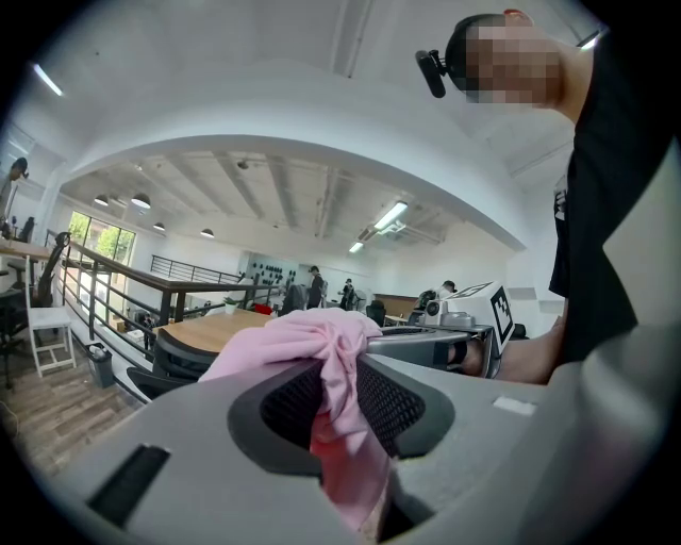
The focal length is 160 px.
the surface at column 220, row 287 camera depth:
147.5 cm
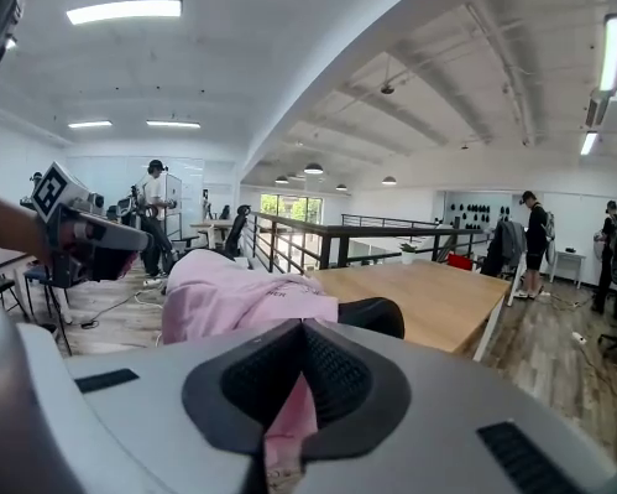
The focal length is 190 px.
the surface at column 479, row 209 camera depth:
499.1 cm
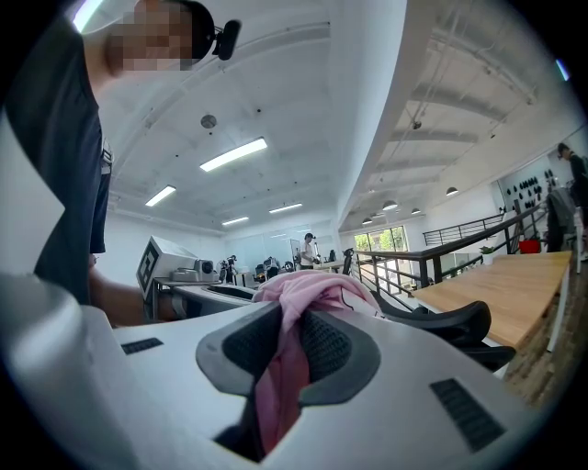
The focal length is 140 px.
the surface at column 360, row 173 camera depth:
184.0 cm
